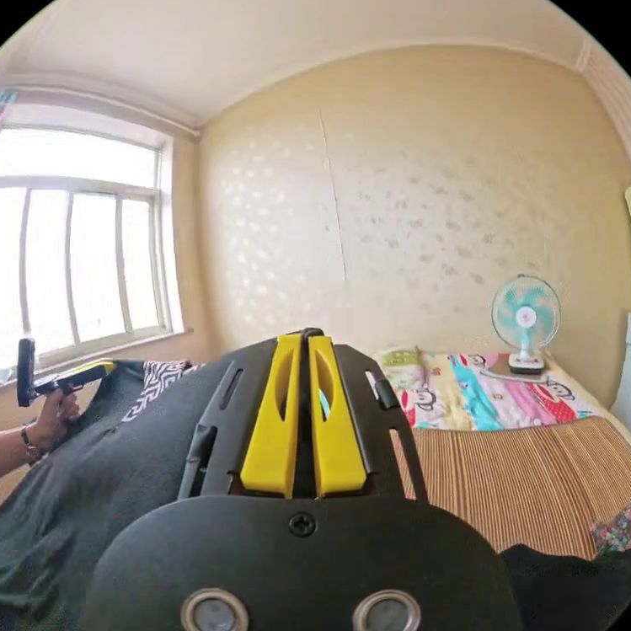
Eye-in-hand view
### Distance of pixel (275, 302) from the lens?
194.9 cm

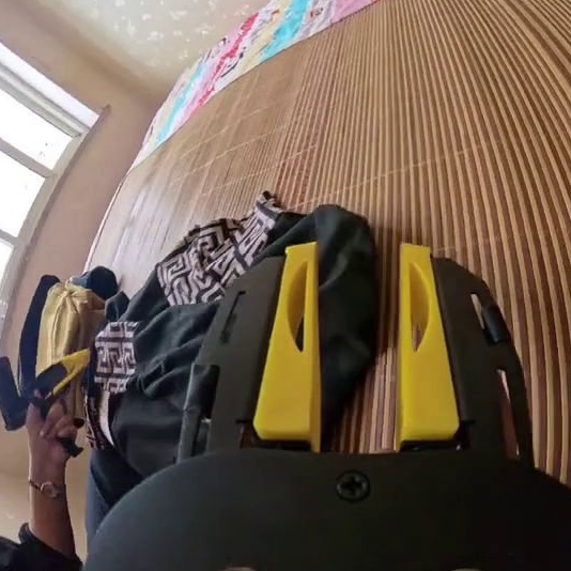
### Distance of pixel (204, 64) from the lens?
125.8 cm

